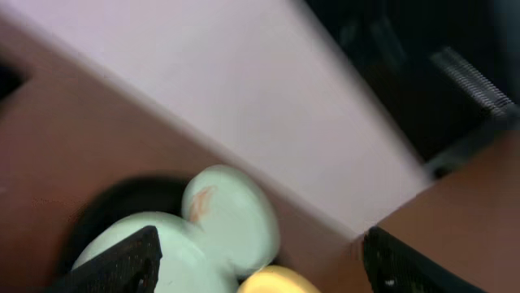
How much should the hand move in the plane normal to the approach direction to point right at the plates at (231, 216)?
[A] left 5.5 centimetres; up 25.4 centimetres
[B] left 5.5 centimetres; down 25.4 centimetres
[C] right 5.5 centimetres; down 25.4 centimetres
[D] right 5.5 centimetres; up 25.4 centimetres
[B]
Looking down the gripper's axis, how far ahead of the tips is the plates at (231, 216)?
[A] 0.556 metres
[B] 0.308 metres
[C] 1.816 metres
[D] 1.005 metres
[B]
